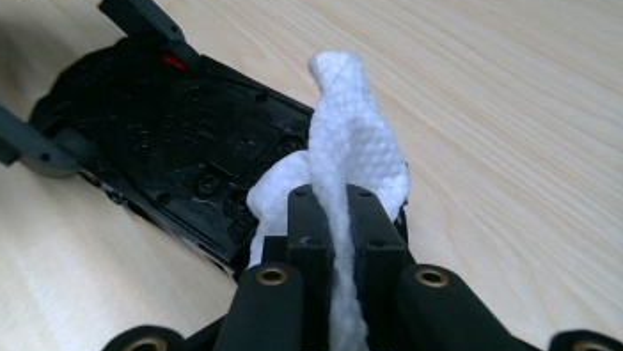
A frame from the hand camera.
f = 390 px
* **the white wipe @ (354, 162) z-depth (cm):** 11.0
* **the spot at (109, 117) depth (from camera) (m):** 0.142
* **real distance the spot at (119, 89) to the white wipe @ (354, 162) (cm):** 10.0
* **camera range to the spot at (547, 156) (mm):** 198
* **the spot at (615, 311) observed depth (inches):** 5.9
